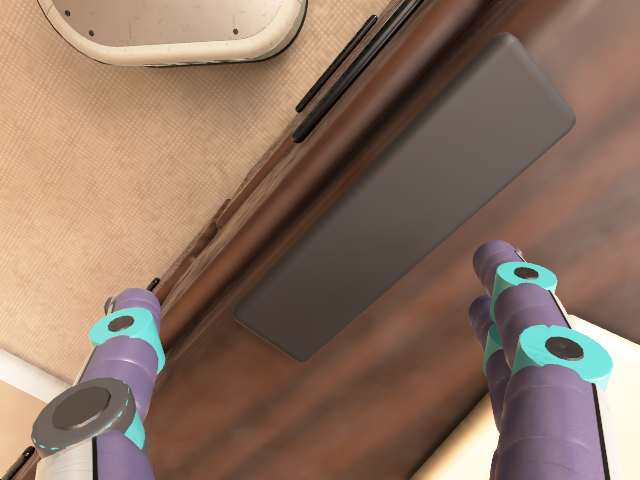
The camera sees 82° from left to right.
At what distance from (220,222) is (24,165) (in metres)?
0.761

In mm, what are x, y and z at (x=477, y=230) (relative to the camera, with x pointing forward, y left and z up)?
(176, -75, 5)

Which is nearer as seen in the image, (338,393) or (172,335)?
(338,393)

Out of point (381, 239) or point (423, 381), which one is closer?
point (381, 239)

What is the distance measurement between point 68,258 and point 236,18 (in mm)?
842

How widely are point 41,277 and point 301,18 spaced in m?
1.009

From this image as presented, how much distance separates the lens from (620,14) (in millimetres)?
139

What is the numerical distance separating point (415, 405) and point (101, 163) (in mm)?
988

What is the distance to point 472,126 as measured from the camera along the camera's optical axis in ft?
0.474

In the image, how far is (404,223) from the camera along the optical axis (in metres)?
0.161

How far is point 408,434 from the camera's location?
23.5 cm

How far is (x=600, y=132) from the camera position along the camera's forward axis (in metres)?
0.158

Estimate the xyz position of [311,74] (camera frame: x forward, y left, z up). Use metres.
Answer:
(0.859, 0.020, 0.384)

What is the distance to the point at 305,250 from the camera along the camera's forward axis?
167 millimetres

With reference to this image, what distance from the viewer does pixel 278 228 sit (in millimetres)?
233

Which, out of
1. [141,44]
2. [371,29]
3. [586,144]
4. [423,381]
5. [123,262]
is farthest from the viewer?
[123,262]

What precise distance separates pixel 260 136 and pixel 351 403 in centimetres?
79.7

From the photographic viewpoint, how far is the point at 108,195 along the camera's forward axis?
38.44 inches

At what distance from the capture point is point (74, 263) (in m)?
1.060

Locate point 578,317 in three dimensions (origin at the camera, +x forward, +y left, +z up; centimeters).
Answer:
(19.8, -13.8, -4.1)

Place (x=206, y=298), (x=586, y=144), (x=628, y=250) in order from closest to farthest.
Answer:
(x=586, y=144) → (x=628, y=250) → (x=206, y=298)

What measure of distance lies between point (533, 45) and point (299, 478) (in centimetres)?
27.9
